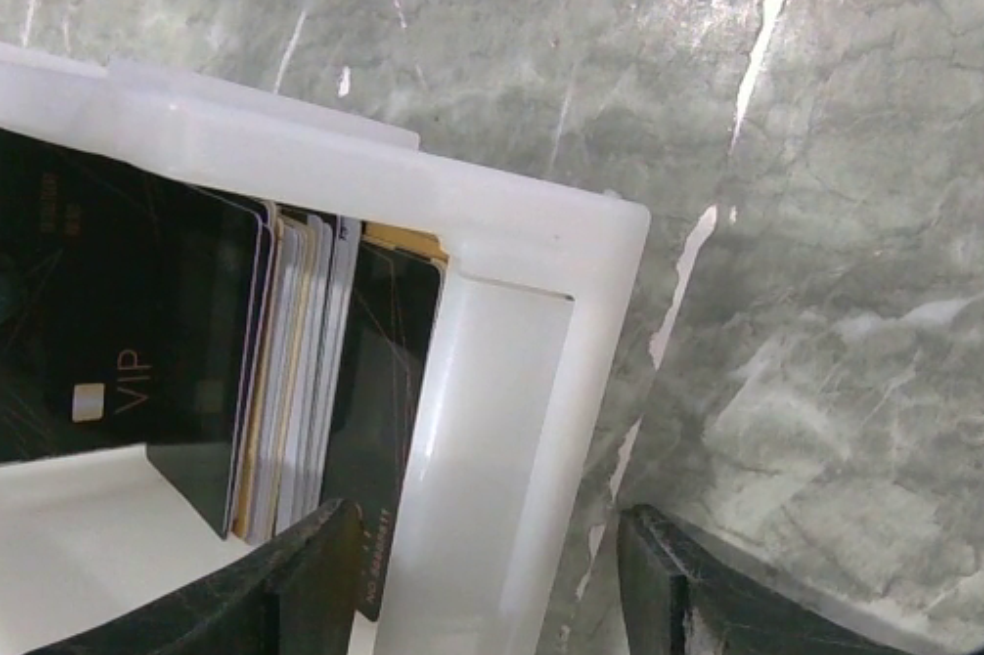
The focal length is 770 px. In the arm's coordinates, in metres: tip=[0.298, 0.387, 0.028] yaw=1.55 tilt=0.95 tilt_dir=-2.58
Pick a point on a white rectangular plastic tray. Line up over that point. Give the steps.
White rectangular plastic tray: at (24, 556)
Spot straight below the gripper: (556, 495)
Error right in the image ~ -0.117 m
Error up in the image ~ -0.021 m
Image right, in the arm's axes = (cos(yaw), sin(yaw)) = (cos(1.55), sin(1.55)) = (0.021, 1.000)
Image up, in the arm's axes = (-sin(yaw), cos(yaw)) = (-1.000, 0.021)
Move = error right * image right + error up * image up = -0.117 * (0.021, 1.000) + (-0.021) * (-1.000, 0.021) = (0.019, -0.117) m
New position = tip + move = (0.298, 0.387) + (0.019, -0.117) = (0.317, 0.270) m
Distance to move = sqrt(0.019**2 + (-0.117)**2) = 0.119 m
Lined up before the move (within 0.02 m)? 0.119 >= 0.02, so no
